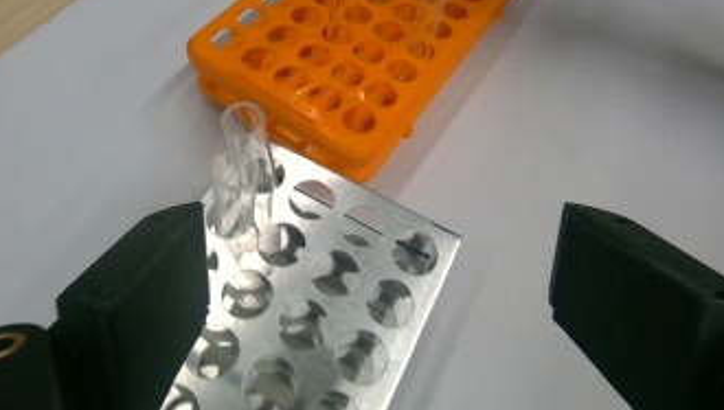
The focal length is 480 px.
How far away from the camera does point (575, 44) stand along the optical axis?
37.6 cm

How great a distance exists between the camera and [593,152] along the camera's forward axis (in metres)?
0.329

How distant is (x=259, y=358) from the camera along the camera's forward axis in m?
0.163

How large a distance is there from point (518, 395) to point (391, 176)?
139 mm

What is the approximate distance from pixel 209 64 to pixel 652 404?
0.802 ft

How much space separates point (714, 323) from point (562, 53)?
347 mm

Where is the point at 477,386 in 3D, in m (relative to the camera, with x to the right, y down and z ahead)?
(0.058, 0.092, 0.245)

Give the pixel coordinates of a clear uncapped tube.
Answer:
(240, 172)

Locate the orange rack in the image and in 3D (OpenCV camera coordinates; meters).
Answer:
[356,58], at (-0.003, -0.084, 0.270)

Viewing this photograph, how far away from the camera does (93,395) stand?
2.57 inches

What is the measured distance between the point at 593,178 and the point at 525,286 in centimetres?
9.6

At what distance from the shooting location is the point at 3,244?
0.239 meters

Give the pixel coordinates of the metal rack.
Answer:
[334,321]

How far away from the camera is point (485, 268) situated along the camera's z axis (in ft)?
0.906

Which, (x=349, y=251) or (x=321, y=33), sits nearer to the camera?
(x=349, y=251)

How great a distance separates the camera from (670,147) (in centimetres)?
34.1

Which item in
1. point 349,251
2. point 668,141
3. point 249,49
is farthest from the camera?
point 668,141

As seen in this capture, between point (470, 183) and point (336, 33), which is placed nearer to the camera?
point (336, 33)

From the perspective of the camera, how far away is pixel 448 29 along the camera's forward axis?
0.296 metres

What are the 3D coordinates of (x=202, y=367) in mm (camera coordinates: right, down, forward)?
(-54, 55, 159)
